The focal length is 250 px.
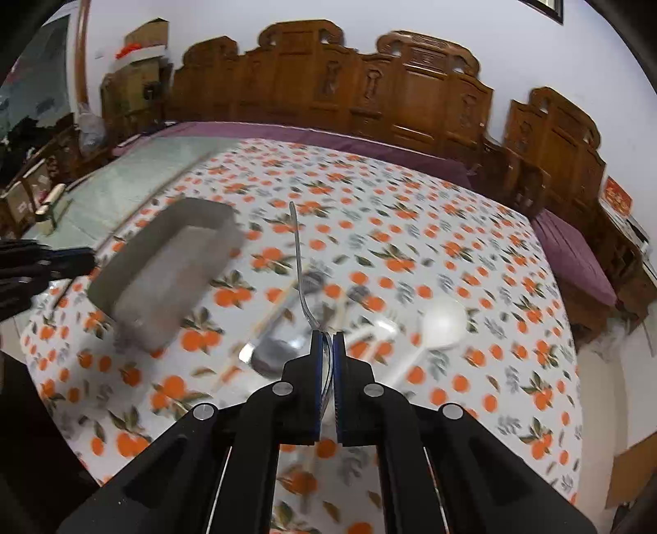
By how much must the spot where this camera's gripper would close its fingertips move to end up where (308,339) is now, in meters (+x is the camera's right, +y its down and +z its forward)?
(-0.020, 0.027, 0.122)

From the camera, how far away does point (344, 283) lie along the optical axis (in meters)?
0.307

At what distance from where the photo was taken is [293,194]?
1.449ft

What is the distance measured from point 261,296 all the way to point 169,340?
0.388 feet

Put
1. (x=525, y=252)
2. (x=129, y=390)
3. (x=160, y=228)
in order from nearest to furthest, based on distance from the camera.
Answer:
(x=129, y=390)
(x=160, y=228)
(x=525, y=252)

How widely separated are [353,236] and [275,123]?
1221 mm

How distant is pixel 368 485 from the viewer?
156 mm

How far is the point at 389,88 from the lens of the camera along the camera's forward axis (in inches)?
37.55

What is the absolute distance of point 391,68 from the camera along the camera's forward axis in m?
0.894

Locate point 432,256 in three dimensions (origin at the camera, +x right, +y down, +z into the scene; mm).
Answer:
(159, -31, 358)

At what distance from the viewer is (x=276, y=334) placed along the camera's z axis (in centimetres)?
25.1

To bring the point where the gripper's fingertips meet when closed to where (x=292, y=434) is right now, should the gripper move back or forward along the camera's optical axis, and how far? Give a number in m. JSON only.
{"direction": "back", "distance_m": 0.065}

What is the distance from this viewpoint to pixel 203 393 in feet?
0.651

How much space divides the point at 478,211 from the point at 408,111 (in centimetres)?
81.6

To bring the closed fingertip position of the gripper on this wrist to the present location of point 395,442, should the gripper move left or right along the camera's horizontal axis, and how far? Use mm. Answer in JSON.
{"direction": "right", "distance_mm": 17}

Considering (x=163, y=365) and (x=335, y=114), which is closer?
(x=163, y=365)

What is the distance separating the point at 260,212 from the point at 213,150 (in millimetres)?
387

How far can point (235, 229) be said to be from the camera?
1.011 feet

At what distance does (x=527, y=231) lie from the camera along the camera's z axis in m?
0.471

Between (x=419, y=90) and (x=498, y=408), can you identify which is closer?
(x=498, y=408)

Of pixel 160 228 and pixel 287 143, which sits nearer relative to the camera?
pixel 160 228

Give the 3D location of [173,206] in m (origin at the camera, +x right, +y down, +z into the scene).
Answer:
(-0.229, -0.105, 0.318)

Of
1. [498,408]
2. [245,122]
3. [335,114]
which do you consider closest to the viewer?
[498,408]

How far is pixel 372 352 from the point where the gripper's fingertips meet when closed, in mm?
130

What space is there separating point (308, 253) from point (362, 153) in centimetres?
79.3

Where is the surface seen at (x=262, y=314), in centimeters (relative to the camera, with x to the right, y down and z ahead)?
(-7.0, 4.0, 26.6)

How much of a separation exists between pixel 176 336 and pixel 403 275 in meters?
0.286
